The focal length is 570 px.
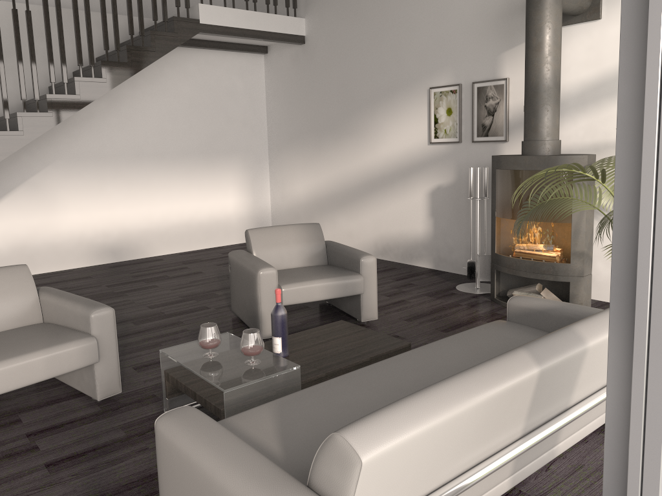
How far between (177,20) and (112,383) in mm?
4518

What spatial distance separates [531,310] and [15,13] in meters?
5.24

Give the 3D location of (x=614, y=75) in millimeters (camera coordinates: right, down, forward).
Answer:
(2236, -1189, 4519)

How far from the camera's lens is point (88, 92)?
5.82 metres

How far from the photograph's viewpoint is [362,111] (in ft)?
22.3

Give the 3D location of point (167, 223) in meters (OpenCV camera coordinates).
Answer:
(-2.15, -0.04, 7.53)

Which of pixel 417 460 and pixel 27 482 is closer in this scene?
pixel 417 460

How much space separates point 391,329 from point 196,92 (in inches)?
188

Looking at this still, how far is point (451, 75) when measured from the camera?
5732mm

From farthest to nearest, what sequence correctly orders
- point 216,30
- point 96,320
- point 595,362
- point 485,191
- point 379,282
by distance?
1. point 216,30
2. point 379,282
3. point 485,191
4. point 96,320
5. point 595,362

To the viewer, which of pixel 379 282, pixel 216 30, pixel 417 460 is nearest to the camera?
pixel 417 460

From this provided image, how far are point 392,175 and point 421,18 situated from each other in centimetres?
170

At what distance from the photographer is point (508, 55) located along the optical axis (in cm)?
522

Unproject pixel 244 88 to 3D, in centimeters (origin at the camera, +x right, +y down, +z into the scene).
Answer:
(-123, -193, 808)

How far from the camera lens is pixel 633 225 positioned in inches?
53.8

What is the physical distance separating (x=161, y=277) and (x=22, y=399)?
3020 mm

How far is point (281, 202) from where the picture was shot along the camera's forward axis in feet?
27.3

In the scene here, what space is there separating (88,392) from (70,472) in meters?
0.73

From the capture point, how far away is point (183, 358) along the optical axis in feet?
9.22

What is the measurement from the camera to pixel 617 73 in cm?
450

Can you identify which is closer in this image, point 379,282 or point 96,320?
point 96,320

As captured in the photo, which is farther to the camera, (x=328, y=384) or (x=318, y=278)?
(x=318, y=278)

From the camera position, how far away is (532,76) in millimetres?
4351
